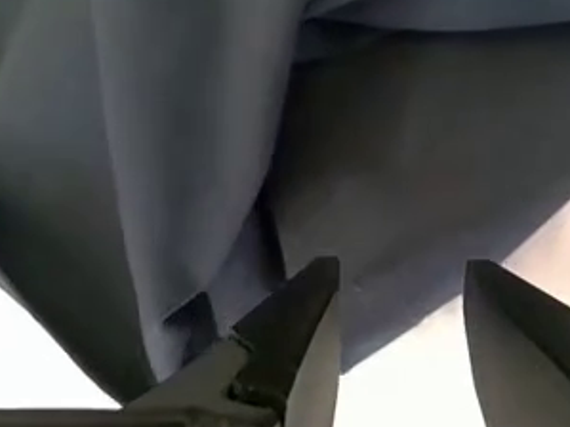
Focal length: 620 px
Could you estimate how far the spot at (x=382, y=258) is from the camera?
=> 13.3 centimeters
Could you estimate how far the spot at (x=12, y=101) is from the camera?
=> 17.0 centimeters
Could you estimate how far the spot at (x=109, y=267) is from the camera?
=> 17.1 centimeters
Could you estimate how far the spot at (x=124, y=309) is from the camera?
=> 17.1 centimeters
